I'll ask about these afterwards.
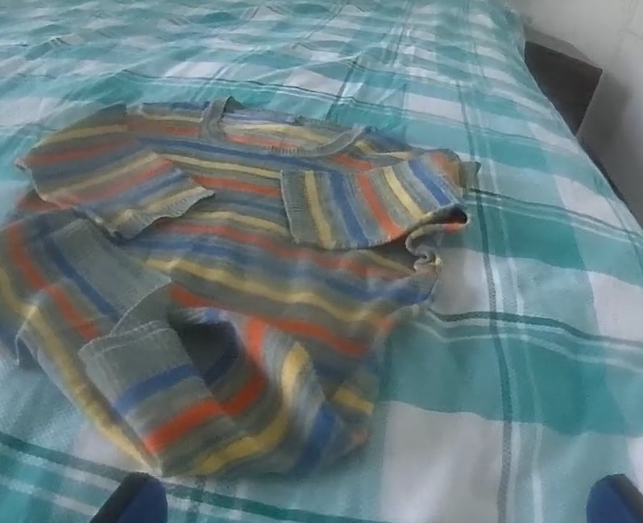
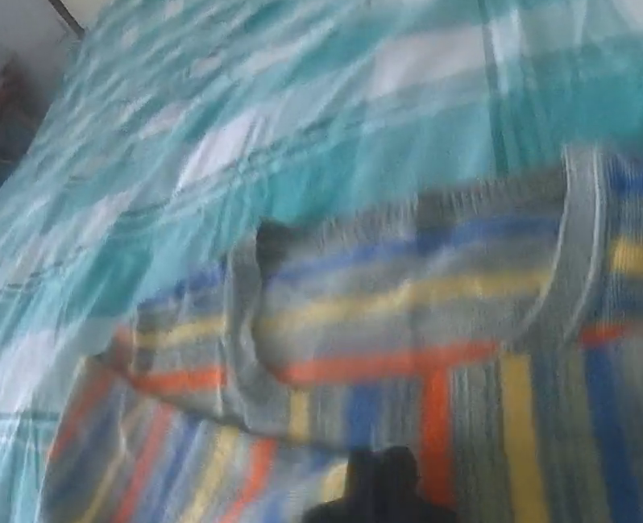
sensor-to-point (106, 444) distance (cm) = 22.8
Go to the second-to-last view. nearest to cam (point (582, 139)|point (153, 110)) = point (153, 110)
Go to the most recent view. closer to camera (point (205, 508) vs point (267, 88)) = point (205, 508)
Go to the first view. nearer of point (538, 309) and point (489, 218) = point (538, 309)
